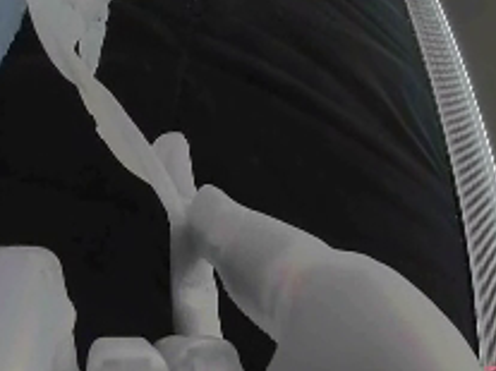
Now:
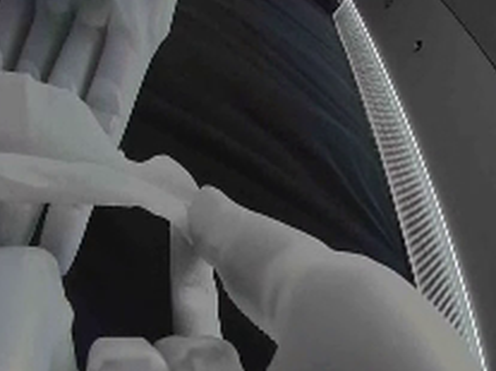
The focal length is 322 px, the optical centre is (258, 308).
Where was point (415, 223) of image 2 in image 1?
[463, 150]
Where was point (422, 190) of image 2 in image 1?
[471, 118]
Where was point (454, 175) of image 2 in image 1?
out of view
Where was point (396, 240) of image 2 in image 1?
[444, 168]
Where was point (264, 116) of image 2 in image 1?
[318, 49]
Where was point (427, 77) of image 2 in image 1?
[478, 7]
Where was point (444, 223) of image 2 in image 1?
[490, 155]
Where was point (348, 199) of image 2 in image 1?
[397, 127]
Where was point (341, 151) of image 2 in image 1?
[391, 81]
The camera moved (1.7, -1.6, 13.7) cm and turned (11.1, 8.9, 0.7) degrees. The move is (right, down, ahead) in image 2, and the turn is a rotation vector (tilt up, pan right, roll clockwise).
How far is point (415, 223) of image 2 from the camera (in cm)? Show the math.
In image 1: (463, 150)
Lens distortion: too large to triangulate
Estimated depth ≈ 141.0 cm
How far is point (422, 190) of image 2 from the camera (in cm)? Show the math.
In image 1: (471, 118)
Lens distortion: too large to triangulate
Estimated depth ≈ 143.8 cm
